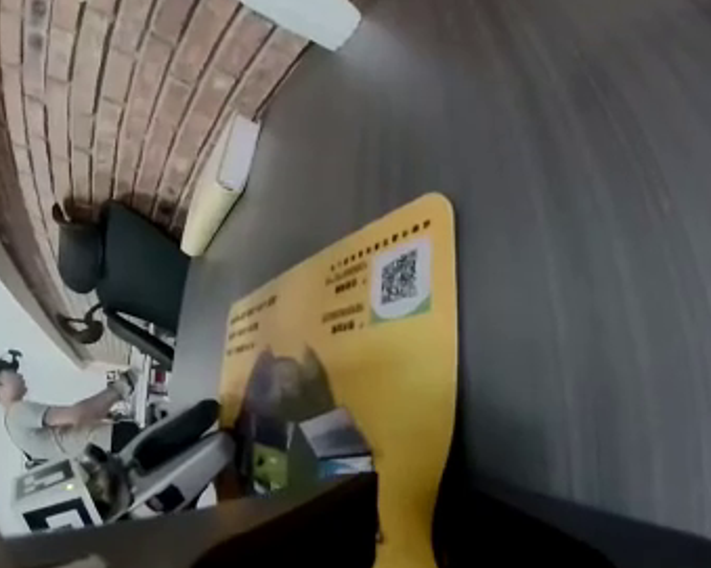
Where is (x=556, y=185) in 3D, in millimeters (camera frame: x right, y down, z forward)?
(65, -35, 91)

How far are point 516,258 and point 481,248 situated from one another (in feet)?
0.052

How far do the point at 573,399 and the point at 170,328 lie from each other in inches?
51.03

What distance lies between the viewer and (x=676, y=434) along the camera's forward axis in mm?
45

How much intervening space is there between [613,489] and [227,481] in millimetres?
309

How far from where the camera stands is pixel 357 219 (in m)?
0.183

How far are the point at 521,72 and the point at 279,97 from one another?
1.543ft

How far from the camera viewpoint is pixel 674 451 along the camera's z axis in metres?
0.044

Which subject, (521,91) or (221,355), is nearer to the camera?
(521,91)

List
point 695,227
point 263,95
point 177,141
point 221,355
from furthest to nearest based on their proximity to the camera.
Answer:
1. point 177,141
2. point 263,95
3. point 221,355
4. point 695,227

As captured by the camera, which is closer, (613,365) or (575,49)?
(613,365)

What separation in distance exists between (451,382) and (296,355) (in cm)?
11.9

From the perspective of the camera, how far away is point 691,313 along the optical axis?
0.050 metres

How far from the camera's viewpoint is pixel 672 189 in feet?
0.197

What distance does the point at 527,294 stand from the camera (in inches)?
3.53

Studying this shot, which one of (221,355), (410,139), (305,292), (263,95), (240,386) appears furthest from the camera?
(263,95)

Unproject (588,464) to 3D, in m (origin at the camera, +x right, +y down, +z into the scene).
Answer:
(0.060, 0.047, 0.060)

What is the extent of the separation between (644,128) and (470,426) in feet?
0.371

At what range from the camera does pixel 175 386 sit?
1.939 ft

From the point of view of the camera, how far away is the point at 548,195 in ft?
0.302

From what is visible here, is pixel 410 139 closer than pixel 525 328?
No

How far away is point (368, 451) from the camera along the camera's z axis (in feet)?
0.410

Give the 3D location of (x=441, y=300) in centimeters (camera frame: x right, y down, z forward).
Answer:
(3.2, 0.6, 11.6)
